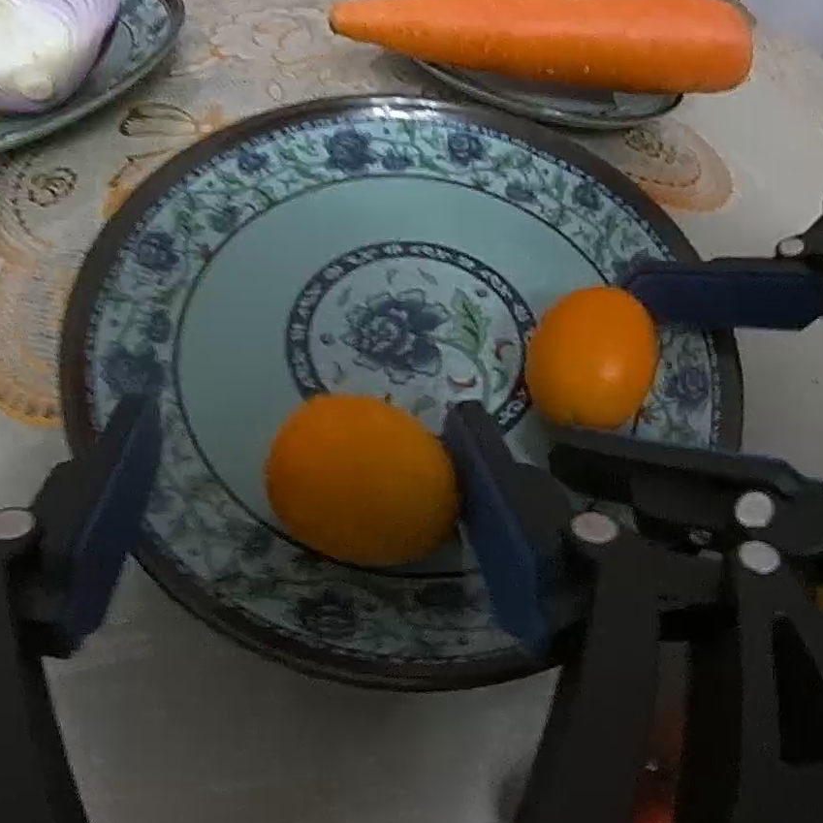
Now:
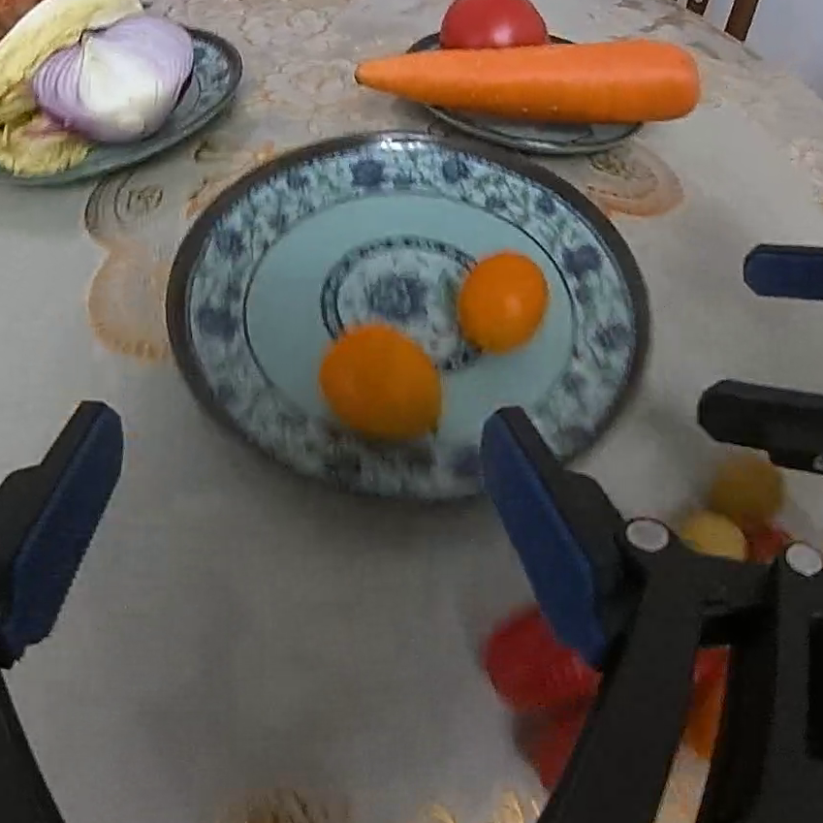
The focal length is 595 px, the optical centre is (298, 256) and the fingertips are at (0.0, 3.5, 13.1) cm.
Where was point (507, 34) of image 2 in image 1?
out of view
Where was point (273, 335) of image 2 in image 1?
[218, 393]
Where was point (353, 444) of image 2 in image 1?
[337, 572]
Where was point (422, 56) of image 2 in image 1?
out of view
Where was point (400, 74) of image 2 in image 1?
[388, 20]
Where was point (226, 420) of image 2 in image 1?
[144, 535]
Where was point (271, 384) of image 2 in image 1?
[215, 473]
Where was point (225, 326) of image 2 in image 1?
[146, 379]
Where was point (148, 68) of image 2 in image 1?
[61, 14]
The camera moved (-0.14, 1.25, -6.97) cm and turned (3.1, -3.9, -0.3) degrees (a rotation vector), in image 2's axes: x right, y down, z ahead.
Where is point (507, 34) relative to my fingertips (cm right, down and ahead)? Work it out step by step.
Match in image 1: out of view, so can't triangulate
Depth: about 29.5 cm
Right of the camera: about 11.4 cm
Down from the camera: about -12.2 cm
From the fingertips = (right, down, depth) - fingertips = (11.4, -12.2, 29.5) - (0.0, 3.5, 13.1) = (11.4, -15.7, 16.4) cm
Is that point where the fingertips would close? no
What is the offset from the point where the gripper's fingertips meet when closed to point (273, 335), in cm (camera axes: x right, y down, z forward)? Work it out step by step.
Match in image 1: (218, 393)
Lens distortion: small
With the camera's turn undone = (218, 393) rotated by (-3.1, 3.9, 0.3) degrees = (257, 426)
Shift in y = 426 - 335 = 91 px
Pixels from centre = 426 - 256 = 170 px
Depth = (focal length * move down - pixels from centre * move ahead) / shift = (595 * 1.25 - 170 * (-6.97)) / 91 = (743.75 - (-1184.9)) / 91 = 1928.65 / 91 = 21.2 cm
Right of the camera = (x - centre x) * depth / focal length = (273 - 298) * 21.2 / 595 = -0.9 cm
Down from the camera = (y - centre y) * depth / focal length = (335 - 256) * 21.2 / 595 = 2.8 cm
From the fingertips = (right, down, depth) - fingertips = (-0.9, 2.8, 21.2) - (0.0, 3.5, 13.1) = (-0.9, -0.7, 8.1) cm
Is that point where the fingertips would close? no
